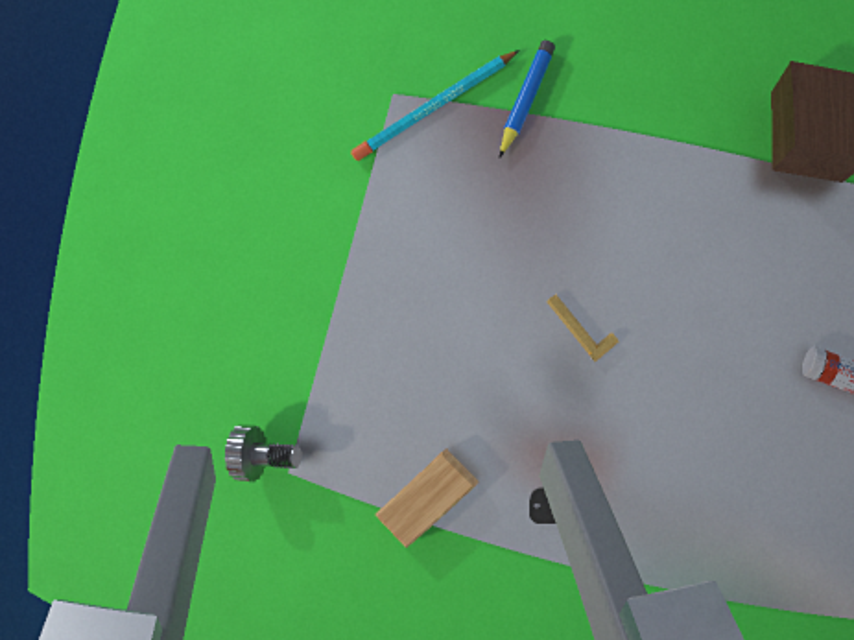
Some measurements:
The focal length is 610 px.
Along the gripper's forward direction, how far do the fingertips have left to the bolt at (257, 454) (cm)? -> Approximately 18.9 centimetres
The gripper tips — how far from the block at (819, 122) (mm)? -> Approximately 325 millimetres
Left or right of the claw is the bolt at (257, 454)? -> Left
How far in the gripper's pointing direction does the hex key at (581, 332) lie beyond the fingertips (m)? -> Approximately 0.189 metres
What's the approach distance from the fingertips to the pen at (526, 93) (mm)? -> Approximately 284 millimetres
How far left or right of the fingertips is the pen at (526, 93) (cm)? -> Right 11.3 centimetres
